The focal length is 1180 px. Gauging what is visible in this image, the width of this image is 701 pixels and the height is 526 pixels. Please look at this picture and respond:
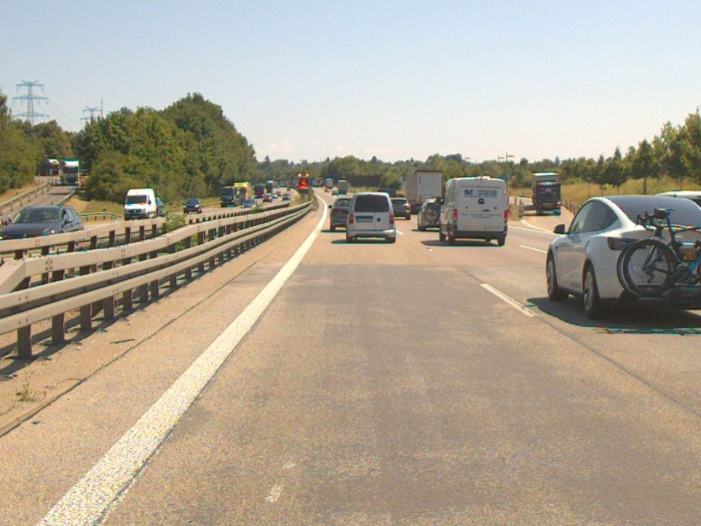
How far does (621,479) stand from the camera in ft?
21.5

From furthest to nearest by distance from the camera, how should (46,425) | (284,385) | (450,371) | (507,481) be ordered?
1. (450,371)
2. (284,385)
3. (46,425)
4. (507,481)

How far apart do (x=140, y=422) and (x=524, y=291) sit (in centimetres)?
1212

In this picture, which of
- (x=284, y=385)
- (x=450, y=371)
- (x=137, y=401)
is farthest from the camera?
(x=450, y=371)

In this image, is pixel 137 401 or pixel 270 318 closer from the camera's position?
pixel 137 401

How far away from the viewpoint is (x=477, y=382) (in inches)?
389

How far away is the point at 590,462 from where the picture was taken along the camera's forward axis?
6.88 m

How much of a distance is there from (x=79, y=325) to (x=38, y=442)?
7372mm

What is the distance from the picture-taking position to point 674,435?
7.69 m

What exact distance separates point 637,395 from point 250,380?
10.4 feet

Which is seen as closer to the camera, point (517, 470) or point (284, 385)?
point (517, 470)

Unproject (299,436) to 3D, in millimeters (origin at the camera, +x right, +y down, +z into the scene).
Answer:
(-328, 1057, 7630)

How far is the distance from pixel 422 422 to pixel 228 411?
1443 millimetres

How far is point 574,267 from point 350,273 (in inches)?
303

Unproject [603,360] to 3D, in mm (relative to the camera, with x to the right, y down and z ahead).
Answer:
(2418, 888, 11241)

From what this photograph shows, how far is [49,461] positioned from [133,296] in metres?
9.81

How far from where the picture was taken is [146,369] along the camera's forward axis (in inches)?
421

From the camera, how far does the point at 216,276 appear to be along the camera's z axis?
2332 cm

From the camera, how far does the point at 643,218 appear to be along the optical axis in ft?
47.4

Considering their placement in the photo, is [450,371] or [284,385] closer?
[284,385]

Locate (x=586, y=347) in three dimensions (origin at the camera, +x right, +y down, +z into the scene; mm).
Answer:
(2462, 836, 12297)

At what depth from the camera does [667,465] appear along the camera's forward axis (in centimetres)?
682

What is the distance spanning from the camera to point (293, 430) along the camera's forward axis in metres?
7.78
